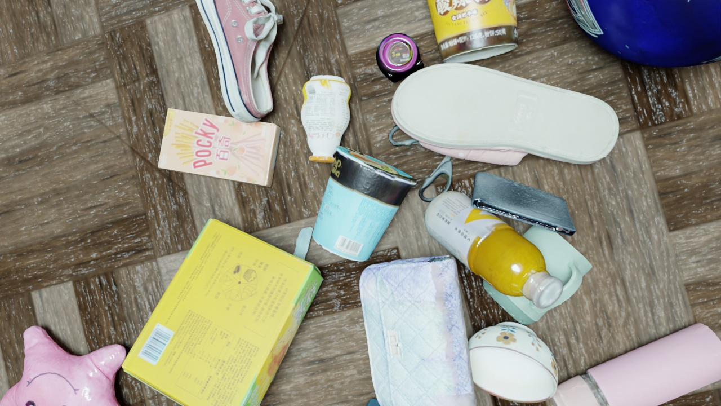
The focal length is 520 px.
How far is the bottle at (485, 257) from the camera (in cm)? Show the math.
Edges: (430, 202), (556, 300)
Real size ~ 18.4 cm
Size in pixels = sqrt((556 - 430)**2 + (300 - 202)**2) = 160 px
Distance = focal length * real size / size in pixels = 520 * 18.4 / 160 = 59.8 cm
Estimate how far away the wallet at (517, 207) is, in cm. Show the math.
Edges: (472, 192), (575, 226)
Real size ~ 13.2 cm
Size in pixels = sqrt((575 - 472)**2 + (226 - 192)**2) = 108 px
Distance = focal length * real size / size in pixels = 520 * 13.2 / 108 = 63.6 cm
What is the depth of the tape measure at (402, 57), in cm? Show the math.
Edges: (385, 37), (408, 76)
Real size ~ 5.9 cm
Size in pixels = sqrt((408 - 385)**2 + (76 - 37)**2) = 45 px
Distance = focal length * real size / size in pixels = 520 * 5.9 / 45 = 68.2 cm
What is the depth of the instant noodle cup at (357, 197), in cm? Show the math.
Edges: (380, 160), (338, 256)
Real size ~ 13.2 cm
Size in pixels = sqrt((380 - 338)**2 + (256 - 160)**2) = 105 px
Distance = focal length * real size / size in pixels = 520 * 13.2 / 105 = 65.4 cm
